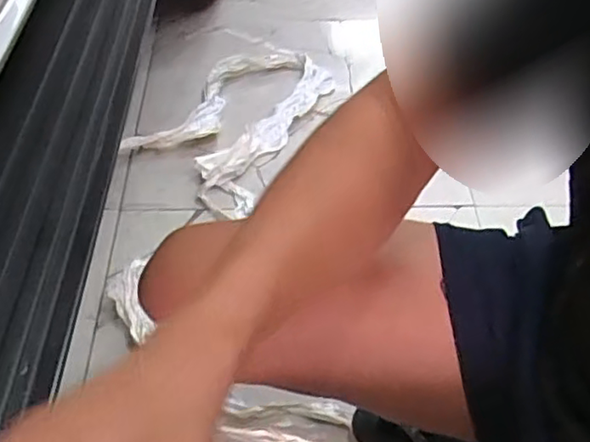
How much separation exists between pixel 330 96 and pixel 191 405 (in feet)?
3.447

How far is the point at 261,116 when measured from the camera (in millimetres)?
1210

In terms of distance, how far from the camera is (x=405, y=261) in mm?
571

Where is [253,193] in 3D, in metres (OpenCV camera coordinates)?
(-0.071, -0.048, 1.092)

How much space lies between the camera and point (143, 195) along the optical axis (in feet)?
3.493

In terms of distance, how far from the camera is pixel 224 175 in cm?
109.7

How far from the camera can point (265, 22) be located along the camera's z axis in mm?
1455

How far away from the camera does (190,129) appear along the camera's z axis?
1.134 metres

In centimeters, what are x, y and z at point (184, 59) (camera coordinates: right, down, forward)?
(-23.8, -34.7, 135.3)

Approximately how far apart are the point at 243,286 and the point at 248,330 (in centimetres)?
2.5

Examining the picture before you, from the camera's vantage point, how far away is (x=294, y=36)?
142.0 centimetres

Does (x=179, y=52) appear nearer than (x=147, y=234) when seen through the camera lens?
No

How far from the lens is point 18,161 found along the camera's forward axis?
571 mm

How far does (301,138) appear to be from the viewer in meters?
1.190

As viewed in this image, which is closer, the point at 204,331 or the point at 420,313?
the point at 204,331

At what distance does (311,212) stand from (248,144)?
30.18 inches

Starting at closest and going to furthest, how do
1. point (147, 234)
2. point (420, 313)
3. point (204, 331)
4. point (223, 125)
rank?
point (204, 331) < point (420, 313) < point (147, 234) < point (223, 125)

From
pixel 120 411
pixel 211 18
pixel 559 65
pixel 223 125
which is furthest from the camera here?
pixel 211 18

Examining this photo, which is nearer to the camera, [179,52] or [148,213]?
[148,213]

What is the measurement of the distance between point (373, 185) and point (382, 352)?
7.92 inches

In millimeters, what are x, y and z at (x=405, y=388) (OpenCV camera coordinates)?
(97, 148, 557)

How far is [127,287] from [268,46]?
0.708 m

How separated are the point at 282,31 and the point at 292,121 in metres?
0.345
